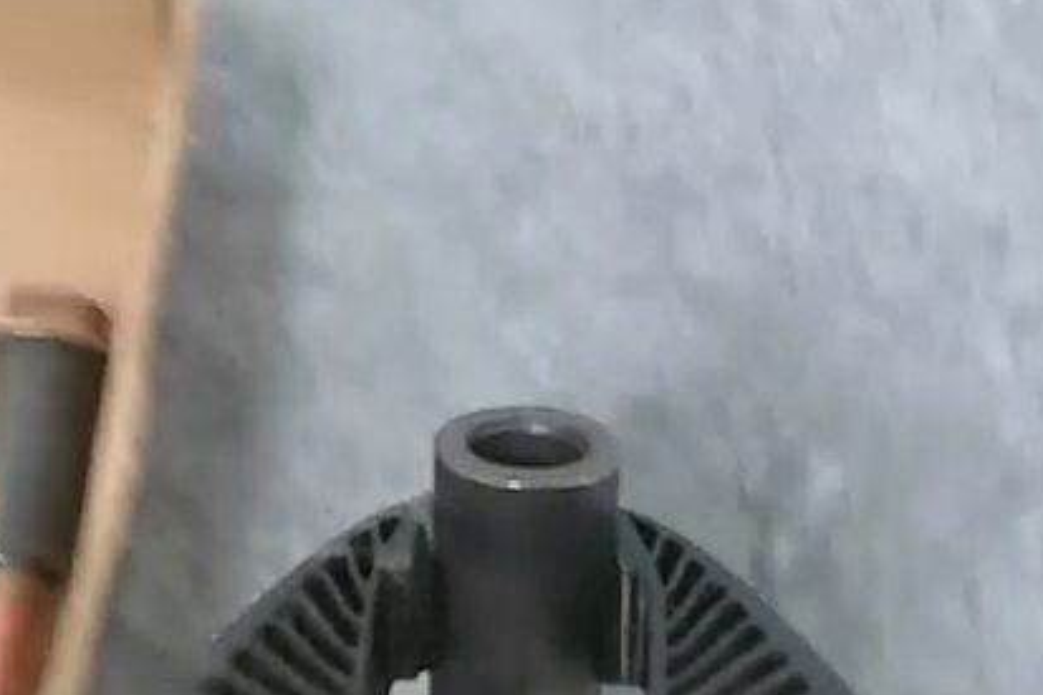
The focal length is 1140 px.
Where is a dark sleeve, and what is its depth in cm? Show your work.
Position in the image: (521, 617)
Endpoints: (442, 599), (618, 596)
Size in pixels = sqrt((618 - 442)**2 + (599 - 596)**2) = 176 px
Physical size ~ 1.8 cm
Distance = focal length * physical size / size in pixels = 1140 * 1.8 / 176 = 11.7 cm
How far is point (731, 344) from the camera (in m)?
0.231
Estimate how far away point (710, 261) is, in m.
0.240
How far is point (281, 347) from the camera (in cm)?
20.8
